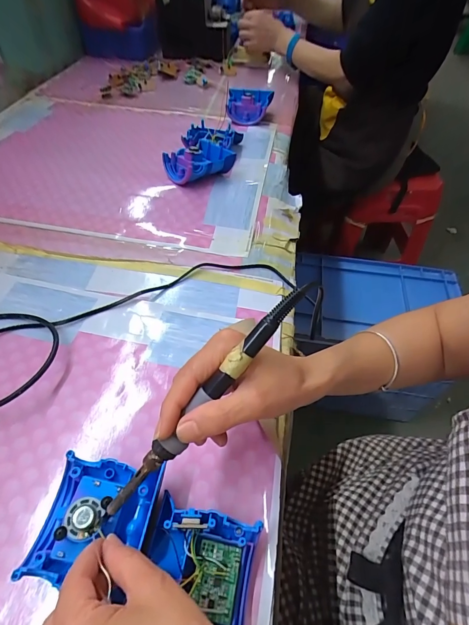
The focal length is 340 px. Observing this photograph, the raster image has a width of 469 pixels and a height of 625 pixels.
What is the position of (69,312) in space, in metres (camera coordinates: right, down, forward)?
(-0.193, 0.000, 0.392)

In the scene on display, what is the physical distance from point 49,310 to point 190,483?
255mm

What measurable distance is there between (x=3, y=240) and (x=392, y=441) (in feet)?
2.016

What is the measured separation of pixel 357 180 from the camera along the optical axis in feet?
3.111

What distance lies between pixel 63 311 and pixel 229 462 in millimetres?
257

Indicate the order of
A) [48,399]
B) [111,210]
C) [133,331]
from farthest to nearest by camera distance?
[111,210] → [133,331] → [48,399]

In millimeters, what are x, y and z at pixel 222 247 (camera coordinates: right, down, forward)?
(-17, -92, 476)

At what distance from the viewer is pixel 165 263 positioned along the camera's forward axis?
1.460 feet

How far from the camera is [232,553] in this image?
24.4 cm

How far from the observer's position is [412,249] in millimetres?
1222

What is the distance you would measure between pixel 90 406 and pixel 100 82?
77.1 centimetres

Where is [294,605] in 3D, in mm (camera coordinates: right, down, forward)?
(66, 322, 369)

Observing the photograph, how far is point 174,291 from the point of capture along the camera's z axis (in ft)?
1.368

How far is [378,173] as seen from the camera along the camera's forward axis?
0.966 m

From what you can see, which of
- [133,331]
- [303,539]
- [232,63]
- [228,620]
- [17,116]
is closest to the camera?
[228,620]

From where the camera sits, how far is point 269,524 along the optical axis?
0.885 feet

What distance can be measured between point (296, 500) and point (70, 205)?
1.737ft

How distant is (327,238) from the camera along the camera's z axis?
4.633 ft

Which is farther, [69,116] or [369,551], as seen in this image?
[69,116]

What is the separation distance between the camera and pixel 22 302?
0.399 metres

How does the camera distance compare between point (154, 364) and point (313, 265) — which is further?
point (313, 265)

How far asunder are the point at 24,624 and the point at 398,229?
1650mm

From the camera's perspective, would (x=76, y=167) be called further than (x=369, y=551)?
Yes
